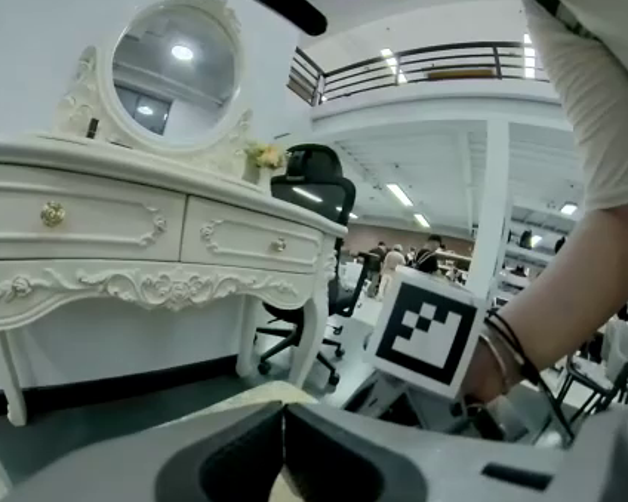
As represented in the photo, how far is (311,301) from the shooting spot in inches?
26.59

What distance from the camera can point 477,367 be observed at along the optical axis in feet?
0.450

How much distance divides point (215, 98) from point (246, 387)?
1236 mm

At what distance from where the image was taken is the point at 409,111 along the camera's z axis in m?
2.422

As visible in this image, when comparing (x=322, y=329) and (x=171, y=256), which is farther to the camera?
(x=322, y=329)

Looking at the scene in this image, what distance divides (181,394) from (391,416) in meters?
0.942

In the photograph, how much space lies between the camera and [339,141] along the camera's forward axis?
145.33 inches

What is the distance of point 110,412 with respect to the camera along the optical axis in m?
0.459

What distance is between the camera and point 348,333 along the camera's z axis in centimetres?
194.1

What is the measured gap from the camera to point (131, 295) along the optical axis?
0.282 meters

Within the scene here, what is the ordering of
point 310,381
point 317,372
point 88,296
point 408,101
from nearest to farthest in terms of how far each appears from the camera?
point 88,296 → point 310,381 → point 317,372 → point 408,101

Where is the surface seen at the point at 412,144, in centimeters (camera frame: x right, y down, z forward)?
(147.5, -161.6, 317.9)

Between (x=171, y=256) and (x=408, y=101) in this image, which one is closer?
(x=171, y=256)

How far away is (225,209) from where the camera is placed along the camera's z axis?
0.407 meters

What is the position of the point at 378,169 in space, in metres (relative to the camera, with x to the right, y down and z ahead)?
(1.281, -1.630, 4.385)

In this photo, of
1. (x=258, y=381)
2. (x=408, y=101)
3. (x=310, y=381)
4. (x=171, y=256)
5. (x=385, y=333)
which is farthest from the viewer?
(x=408, y=101)

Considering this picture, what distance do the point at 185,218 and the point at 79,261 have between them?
18.6 cm

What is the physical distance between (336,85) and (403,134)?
57.84 inches

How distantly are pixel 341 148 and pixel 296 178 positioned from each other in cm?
332.0

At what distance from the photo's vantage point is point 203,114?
0.720m

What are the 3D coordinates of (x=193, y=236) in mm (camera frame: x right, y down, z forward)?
(-216, -32, 369)

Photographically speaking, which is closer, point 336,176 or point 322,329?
point 322,329

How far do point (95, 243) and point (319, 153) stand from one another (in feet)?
3.115
